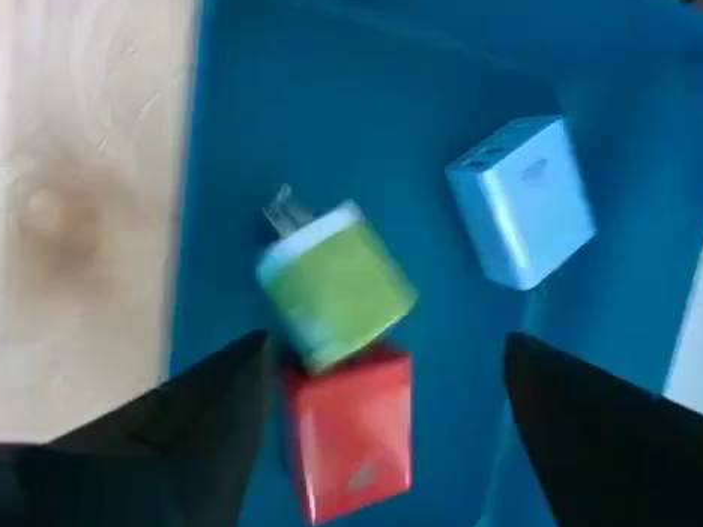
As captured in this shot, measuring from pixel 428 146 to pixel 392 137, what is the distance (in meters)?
0.018

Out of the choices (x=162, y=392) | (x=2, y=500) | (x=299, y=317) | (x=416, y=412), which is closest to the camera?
(x=2, y=500)

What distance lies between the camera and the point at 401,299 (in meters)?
0.163

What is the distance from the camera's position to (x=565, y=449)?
81 mm

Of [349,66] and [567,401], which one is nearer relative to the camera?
[567,401]

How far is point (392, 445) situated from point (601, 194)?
0.458 ft

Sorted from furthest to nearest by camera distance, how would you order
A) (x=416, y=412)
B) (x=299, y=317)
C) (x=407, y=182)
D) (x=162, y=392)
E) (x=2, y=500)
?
(x=416, y=412)
(x=407, y=182)
(x=299, y=317)
(x=162, y=392)
(x=2, y=500)

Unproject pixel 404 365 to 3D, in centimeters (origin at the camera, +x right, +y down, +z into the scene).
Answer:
(1.9, 3.6, 17.4)

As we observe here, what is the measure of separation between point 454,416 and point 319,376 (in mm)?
104

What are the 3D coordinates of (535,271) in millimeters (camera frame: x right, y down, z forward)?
(77, 3, 205)

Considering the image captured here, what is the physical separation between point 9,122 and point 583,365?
0.519 ft

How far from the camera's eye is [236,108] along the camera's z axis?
166mm

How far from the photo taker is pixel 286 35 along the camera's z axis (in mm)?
168

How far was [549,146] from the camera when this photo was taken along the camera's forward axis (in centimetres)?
19.9

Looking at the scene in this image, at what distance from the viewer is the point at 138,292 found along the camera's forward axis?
6.33 inches

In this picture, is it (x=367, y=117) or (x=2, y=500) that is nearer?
(x=2, y=500)

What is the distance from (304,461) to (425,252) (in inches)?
3.97

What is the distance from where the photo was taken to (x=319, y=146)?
0.599ft

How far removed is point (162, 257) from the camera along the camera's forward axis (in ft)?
0.533

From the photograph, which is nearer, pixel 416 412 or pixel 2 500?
pixel 2 500

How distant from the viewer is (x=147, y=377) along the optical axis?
16.8 centimetres

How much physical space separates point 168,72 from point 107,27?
0.067ft

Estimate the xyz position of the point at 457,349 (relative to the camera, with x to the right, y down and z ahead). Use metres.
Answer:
(0.051, 0.041, 0.235)
